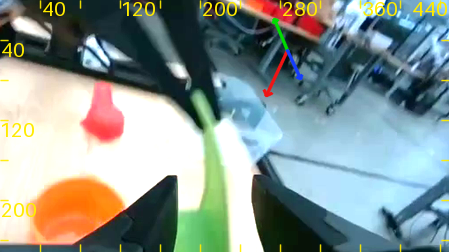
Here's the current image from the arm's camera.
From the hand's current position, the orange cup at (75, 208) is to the left.
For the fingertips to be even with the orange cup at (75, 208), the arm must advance one hundred forty-eight millimetres.
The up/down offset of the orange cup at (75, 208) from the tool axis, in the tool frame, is one hundred twelve millimetres down.
